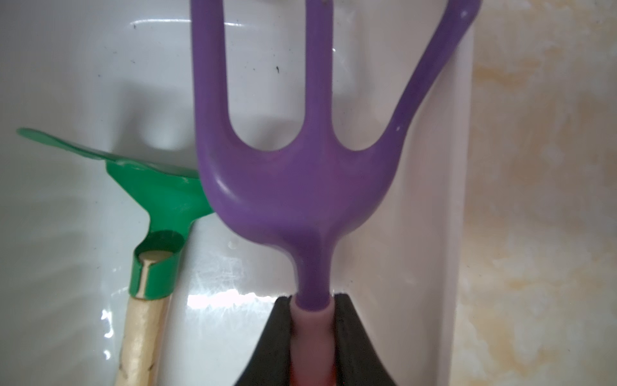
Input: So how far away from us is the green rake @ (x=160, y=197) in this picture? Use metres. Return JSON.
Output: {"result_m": 0.098}
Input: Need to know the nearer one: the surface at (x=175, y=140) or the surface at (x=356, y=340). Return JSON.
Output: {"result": "surface at (x=356, y=340)"}
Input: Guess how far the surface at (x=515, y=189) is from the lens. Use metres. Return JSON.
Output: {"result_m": 0.142}
